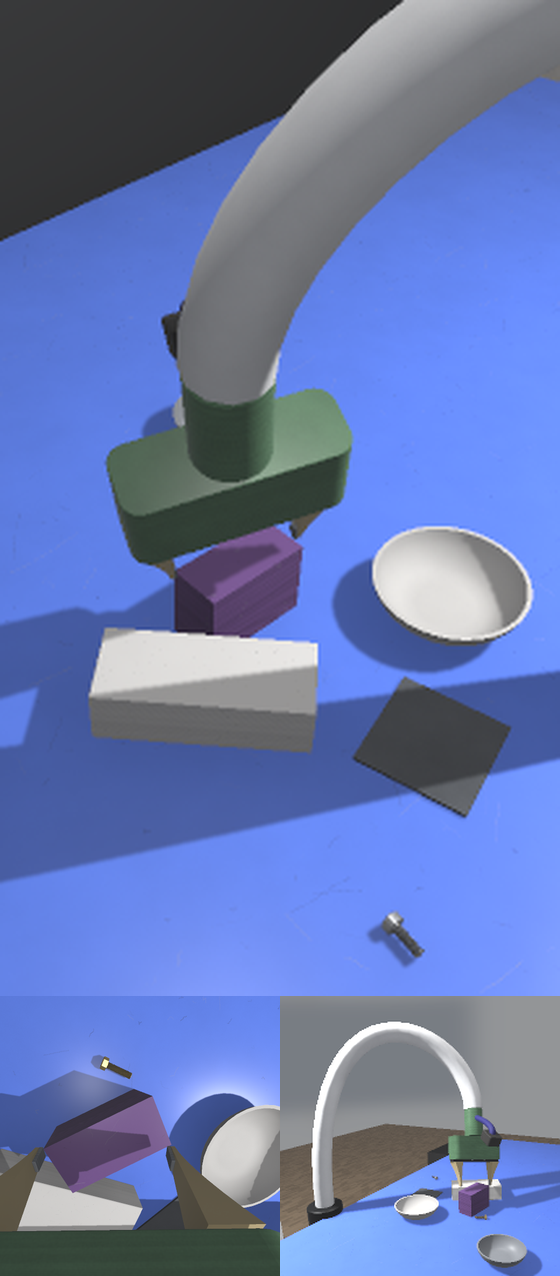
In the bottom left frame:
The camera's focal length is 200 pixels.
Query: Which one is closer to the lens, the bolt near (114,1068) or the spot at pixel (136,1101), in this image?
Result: That would be the spot at pixel (136,1101).
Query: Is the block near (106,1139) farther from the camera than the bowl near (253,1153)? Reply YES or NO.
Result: NO
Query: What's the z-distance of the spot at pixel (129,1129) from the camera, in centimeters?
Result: I'd estimate 13.1 cm.
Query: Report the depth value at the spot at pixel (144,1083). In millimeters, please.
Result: Maybe 180 mm.
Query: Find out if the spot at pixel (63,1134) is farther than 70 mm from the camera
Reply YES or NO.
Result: YES
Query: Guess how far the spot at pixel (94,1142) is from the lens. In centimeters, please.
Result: Its depth is about 12.8 cm.
